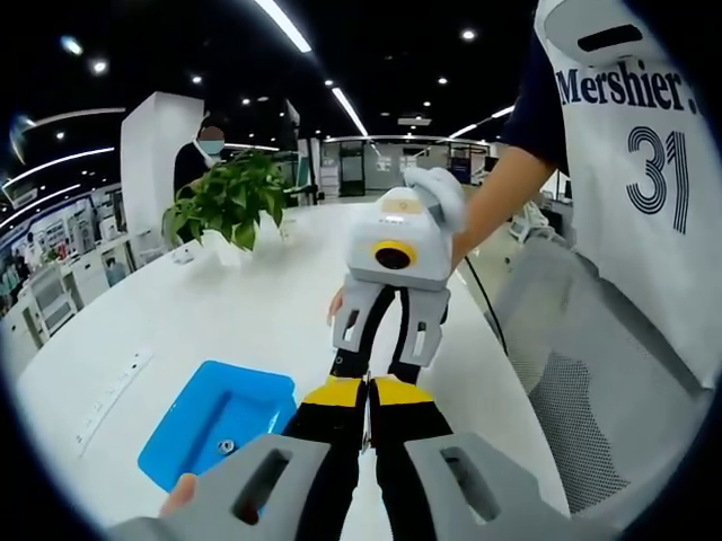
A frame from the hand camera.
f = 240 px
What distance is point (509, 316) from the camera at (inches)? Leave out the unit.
13.2

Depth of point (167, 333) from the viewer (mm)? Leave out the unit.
334

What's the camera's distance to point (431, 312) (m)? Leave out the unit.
0.179

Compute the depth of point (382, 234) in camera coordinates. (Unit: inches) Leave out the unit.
5.8

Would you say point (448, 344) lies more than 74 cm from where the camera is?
No.

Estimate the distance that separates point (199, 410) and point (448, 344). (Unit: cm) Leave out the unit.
34.0

